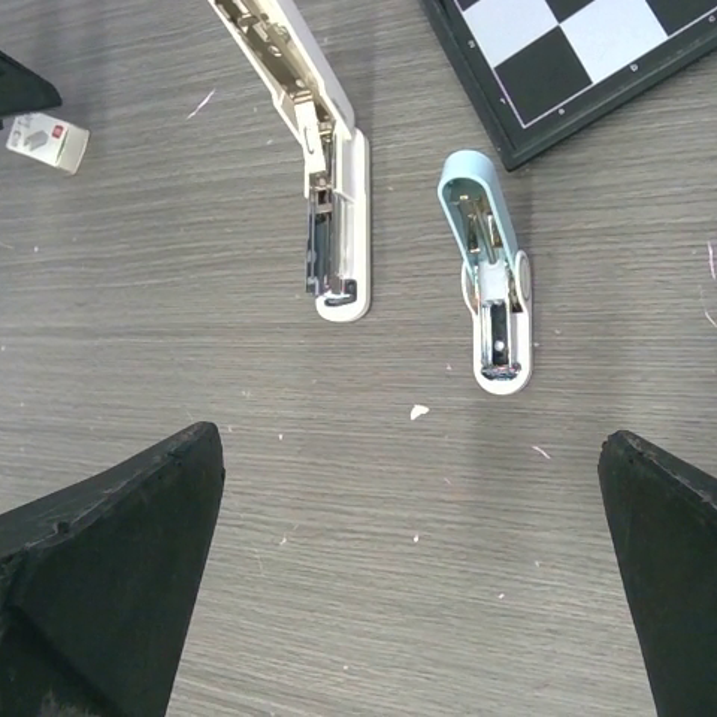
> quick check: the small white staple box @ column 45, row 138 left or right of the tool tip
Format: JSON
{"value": "left"}
